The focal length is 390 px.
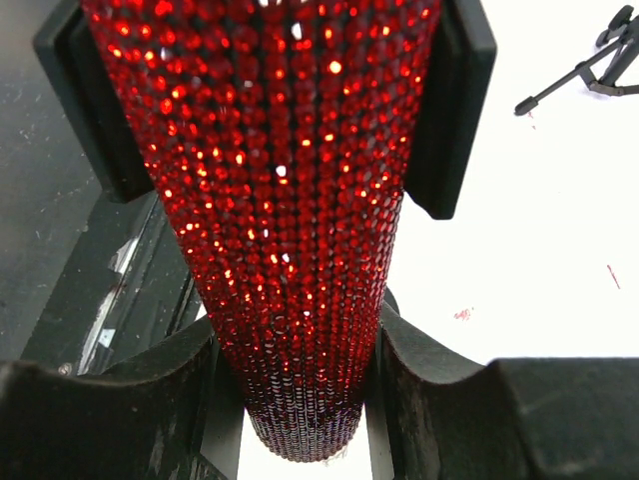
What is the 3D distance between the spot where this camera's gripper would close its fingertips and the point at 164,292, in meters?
0.264

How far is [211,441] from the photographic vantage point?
0.079 meters

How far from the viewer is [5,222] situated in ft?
1.323

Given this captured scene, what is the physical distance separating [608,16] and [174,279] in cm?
59.4

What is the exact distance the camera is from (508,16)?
1.595ft

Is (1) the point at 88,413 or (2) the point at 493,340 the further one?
(2) the point at 493,340

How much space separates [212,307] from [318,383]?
0.106ft

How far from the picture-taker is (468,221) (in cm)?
38.1

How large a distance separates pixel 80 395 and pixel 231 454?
6.7 centimetres

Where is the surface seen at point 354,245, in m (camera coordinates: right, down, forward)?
(0.005, 0.001, 0.065)

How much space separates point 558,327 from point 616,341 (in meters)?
0.048

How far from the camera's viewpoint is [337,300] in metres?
0.073

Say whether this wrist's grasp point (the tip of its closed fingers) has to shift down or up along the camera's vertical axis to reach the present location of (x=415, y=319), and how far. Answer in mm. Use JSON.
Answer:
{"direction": "down", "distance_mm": 49}

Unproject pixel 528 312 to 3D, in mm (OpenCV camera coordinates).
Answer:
(183, 62, 346)

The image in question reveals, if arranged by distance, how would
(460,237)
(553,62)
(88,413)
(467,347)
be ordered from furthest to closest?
(553,62) > (460,237) > (467,347) > (88,413)

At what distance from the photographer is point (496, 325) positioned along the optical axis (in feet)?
1.124

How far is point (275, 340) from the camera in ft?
0.263

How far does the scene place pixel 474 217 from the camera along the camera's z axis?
38.3 centimetres

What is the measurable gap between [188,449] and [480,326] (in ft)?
1.053

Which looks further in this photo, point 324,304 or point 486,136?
point 486,136

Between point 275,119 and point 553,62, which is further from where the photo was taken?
point 553,62

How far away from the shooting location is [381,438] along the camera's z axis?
0.277 feet

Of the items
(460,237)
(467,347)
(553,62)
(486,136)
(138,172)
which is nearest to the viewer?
(138,172)

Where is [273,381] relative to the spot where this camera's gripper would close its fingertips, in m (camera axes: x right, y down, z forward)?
(-0.006, 0.013, -0.056)

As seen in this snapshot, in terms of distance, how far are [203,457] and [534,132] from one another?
0.454 m

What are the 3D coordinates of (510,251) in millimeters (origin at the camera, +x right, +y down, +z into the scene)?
(178, 9, 368)

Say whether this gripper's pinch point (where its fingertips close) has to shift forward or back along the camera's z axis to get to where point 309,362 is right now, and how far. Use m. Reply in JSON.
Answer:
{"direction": "back", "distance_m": 0.064}
